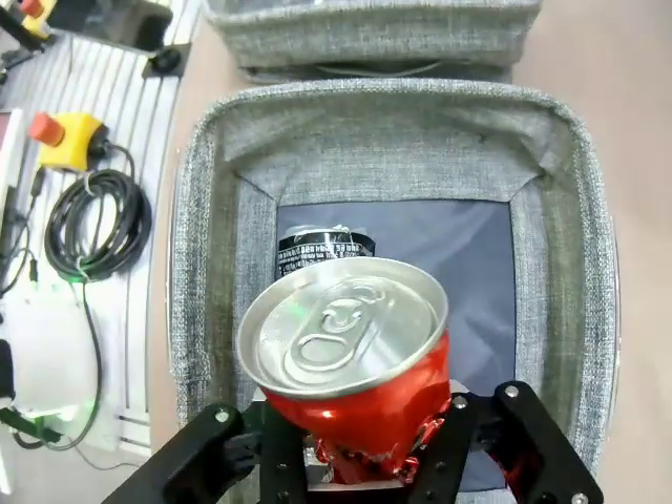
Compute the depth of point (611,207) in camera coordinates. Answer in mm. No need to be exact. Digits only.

243

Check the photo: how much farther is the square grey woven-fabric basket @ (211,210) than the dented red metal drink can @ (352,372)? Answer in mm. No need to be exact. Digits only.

113

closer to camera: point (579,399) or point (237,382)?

point (579,399)

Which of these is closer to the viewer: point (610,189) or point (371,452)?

point (371,452)

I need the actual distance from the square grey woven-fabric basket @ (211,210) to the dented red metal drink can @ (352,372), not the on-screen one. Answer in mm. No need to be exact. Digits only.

146

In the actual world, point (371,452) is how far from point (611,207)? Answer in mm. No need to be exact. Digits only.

273

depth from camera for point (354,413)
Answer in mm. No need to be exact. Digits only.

87

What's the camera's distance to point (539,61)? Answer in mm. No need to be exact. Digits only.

264

